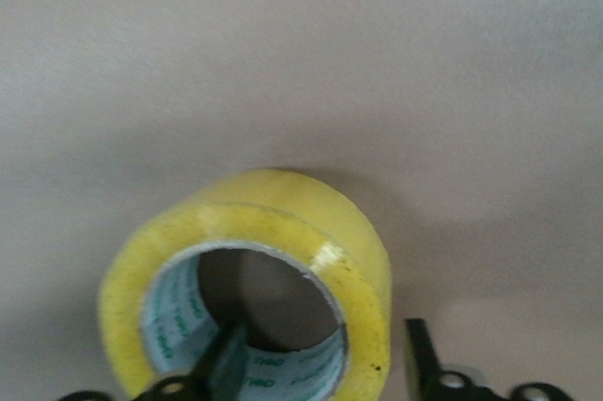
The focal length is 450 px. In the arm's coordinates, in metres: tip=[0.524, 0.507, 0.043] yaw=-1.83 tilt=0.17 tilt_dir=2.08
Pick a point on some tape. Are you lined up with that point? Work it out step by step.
Tape: at (303, 398)
Spot straight below the gripper: (340, 285)
Error right in the picture ≈ -0.009 m
Error up in the picture ≈ -0.025 m
Picture right, in the arm's axes = (cos(yaw), sin(yaw)) = (cos(-1.83), sin(-1.83)) = (-0.256, -0.967)
Picture up, in the arm's axes = (-sin(yaw), cos(yaw)) = (0.967, -0.256)
Move = error right × picture right + error up × picture up = -0.009 × (-0.256, -0.967) + (-0.025) × (0.967, -0.256) = (-0.022, 0.015) m
New position = tip + move = (0.524, 0.507) + (-0.022, 0.015) = (0.502, 0.522) m
Distance to move = √((-0.022)² + 0.015²) = 0.027 m
Lined up (within 0.02 m)? 0.027 ≥ 0.02, so no
